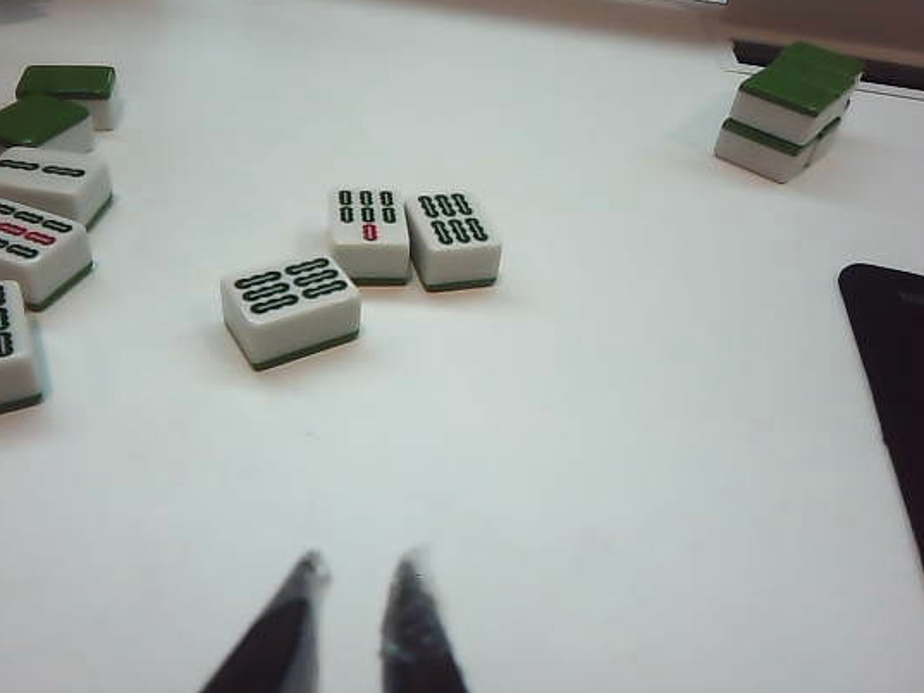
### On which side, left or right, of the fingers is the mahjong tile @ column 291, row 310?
left

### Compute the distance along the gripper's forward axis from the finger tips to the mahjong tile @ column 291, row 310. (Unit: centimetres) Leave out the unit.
18.2

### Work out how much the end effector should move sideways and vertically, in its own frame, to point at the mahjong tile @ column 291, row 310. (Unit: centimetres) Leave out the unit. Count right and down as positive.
(-4.4, 7.0)

